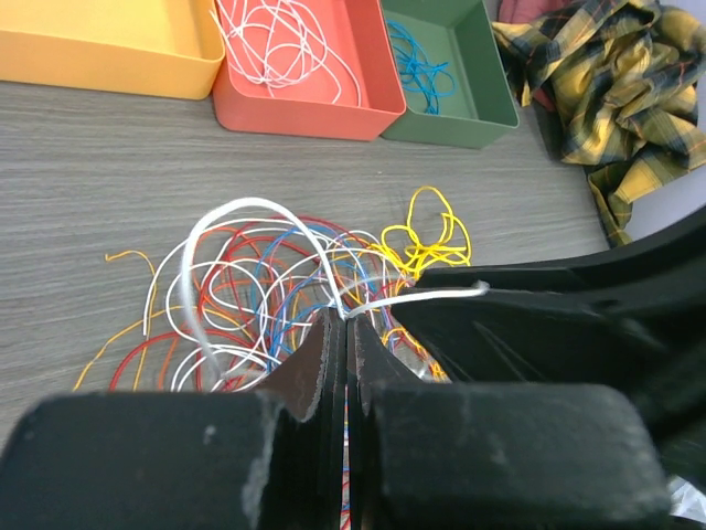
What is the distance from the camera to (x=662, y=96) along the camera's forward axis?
54.7 cm

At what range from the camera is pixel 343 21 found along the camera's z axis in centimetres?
51.5

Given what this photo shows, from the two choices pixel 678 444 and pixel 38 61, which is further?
pixel 38 61

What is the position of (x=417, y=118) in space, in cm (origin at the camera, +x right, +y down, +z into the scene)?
(6.8, -15.9, 46.2)

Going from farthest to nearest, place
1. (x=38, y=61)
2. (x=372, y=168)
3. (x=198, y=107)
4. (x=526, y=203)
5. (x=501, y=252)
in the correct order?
(x=526, y=203), (x=501, y=252), (x=372, y=168), (x=198, y=107), (x=38, y=61)

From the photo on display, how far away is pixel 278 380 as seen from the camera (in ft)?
0.275

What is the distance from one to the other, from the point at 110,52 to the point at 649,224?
0.745 meters

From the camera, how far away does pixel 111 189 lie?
34.1 centimetres

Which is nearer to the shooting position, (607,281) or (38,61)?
(607,281)

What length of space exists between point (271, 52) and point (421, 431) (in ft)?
1.607

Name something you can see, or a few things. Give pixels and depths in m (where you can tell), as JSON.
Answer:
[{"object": "green tray", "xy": [441, 130], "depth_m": 0.503}, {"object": "white cable", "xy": [249, 202]}, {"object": "red tray", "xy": [299, 116], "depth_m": 0.402}, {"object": "yellow tray", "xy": [98, 72], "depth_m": 0.333}]

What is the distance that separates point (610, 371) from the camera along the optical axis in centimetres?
13.5

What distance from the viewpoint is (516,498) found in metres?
0.029

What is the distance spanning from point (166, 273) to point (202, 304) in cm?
3.8

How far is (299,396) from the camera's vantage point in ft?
0.242

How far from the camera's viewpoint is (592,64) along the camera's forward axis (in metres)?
0.583

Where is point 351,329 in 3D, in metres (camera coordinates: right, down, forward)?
(-0.001, 0.017, 0.118)

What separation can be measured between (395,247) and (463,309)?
306mm
